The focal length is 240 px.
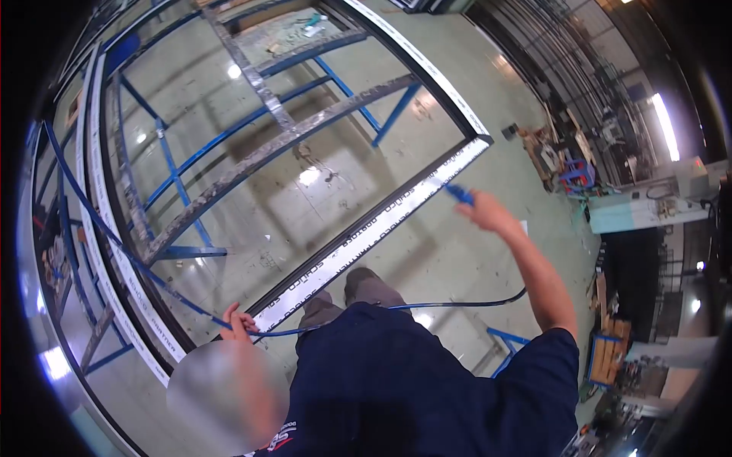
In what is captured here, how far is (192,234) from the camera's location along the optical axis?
1.061 meters

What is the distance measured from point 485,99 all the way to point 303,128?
6.440 ft

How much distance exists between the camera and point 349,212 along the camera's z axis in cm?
150.3

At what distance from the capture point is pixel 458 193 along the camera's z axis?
1.609 ft

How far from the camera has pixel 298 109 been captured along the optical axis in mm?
1485

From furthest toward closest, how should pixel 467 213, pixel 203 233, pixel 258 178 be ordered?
pixel 258 178
pixel 203 233
pixel 467 213

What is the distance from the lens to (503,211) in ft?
1.351

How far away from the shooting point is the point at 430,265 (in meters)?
1.606

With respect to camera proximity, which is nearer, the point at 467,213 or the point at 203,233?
the point at 467,213

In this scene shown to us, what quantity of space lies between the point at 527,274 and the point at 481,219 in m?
0.142

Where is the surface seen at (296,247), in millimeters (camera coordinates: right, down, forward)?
(-492, 115, 1372)

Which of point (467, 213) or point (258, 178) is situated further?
point (258, 178)

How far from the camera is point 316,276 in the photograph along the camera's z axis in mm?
584

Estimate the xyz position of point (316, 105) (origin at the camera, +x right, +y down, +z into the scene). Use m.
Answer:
(-0.459, -0.926, 1.546)

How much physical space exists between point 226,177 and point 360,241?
44.2 centimetres

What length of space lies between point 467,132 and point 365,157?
860mm

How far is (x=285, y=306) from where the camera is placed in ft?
1.802

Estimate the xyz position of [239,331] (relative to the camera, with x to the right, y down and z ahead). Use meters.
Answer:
(-0.293, 0.218, 0.400)

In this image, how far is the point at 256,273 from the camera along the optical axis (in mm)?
1267

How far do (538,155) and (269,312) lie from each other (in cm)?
261.2

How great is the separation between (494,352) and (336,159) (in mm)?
2146

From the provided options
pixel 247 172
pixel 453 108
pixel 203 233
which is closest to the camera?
pixel 247 172
